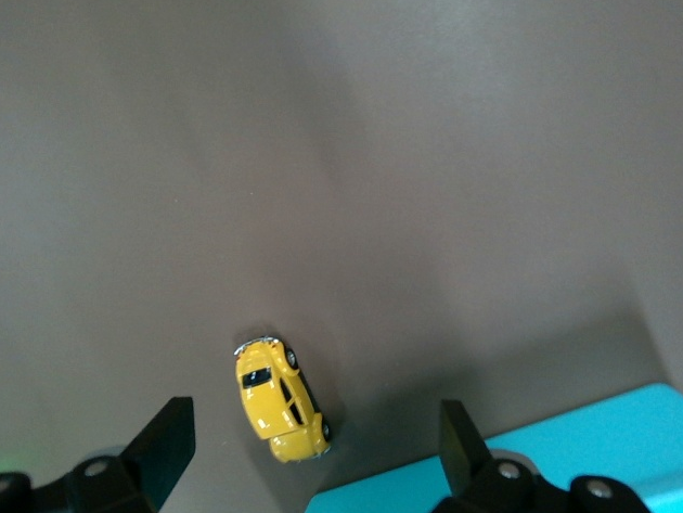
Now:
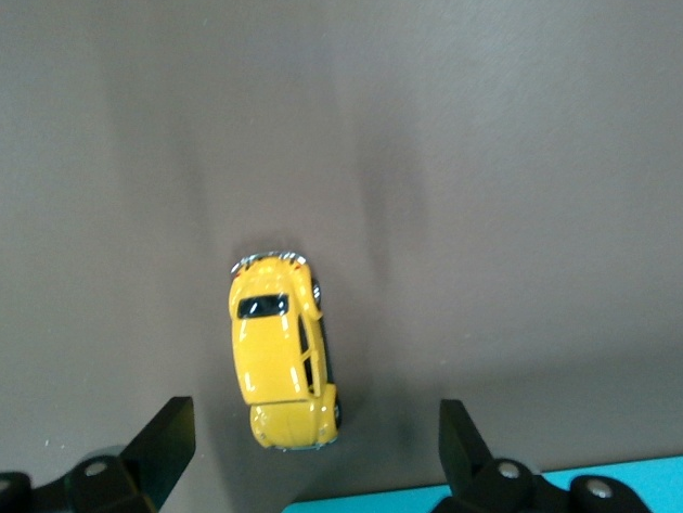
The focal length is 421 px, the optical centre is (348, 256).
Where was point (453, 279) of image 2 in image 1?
[378, 329]
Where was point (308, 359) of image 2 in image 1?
[293, 404]
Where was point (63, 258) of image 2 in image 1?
[129, 367]
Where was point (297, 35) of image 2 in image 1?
[235, 197]
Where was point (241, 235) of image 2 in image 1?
[235, 330]
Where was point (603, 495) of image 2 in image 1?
on the gripper
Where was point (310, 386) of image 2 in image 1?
[299, 420]
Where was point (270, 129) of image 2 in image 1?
[235, 259]
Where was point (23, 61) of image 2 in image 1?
[74, 251]
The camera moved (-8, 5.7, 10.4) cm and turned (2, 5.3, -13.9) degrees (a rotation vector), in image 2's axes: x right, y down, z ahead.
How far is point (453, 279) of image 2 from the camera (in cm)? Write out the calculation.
In image 1: (378, 329)
Lens distortion: small
Corrected for the turn = (378, 329) rotated by (-2, -5.3, 13.9) degrees = (319, 344)
Disparity in x = 319 − 453 = -134 px
Pixels from centre = 319 − 348 = -29 px
Depth = (focal length × move right − pixels from centre × move ahead) / disparity = (421 × (-8) − (-29) × 10.4) / (-134) = (-3368 − (-301.6)) / (-134) = -3066.4 / (-134) = 22.9 cm
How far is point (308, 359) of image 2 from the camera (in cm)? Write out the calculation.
In image 1: (293, 404)
Lens distortion: small
Corrected for the turn = (293, 404) rotated by (-2, -5.3, 13.9) degrees = (215, 401)
Disparity in x = 215 − 308 = -93 px
Pixels from centre = 215 − 348 = -133 px
Depth = (focal length × move right − pixels from centre × move ahead) / disparity = (421 × (-8) − (-133) × 10.4) / (-93) = (-3368 − (-1383.2)) / (-93) = -1984.8 / (-93) = 21.3 cm
